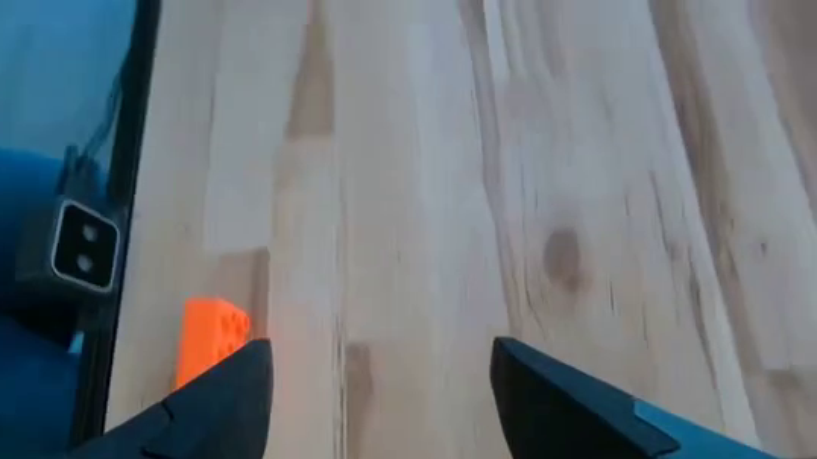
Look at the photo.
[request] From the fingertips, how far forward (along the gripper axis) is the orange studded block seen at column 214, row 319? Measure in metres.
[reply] 0.123 metres
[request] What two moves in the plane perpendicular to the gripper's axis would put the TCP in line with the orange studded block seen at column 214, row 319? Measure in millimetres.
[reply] left 72 millimetres; down 49 millimetres
